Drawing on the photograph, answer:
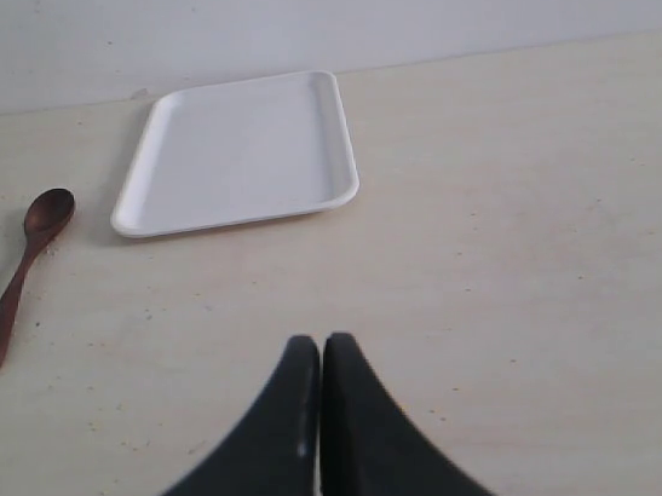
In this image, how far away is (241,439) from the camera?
0.262ft

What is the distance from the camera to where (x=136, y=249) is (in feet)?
1.462

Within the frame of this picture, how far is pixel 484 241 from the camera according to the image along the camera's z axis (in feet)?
1.334

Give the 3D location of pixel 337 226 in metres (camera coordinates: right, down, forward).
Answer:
(0.004, -0.016, 0.439)

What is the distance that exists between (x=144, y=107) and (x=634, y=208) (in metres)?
0.490

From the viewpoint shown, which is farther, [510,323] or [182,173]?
[182,173]

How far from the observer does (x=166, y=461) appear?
30.7 centimetres

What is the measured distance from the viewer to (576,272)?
374 millimetres

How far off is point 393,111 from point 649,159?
0.727ft

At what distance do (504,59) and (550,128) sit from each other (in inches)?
6.05

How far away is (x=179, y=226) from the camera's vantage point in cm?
44.8

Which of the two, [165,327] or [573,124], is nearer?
[165,327]

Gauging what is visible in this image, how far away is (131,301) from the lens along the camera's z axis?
40.3 centimetres

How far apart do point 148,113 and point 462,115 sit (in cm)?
33.0

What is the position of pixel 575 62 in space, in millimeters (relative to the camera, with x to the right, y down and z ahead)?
(247, -188, 602)

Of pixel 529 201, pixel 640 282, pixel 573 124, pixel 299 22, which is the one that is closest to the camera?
pixel 640 282

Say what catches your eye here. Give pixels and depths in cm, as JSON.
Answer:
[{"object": "wooden spoon", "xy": [18, 281], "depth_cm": 41.8}]

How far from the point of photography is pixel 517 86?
57.7 cm
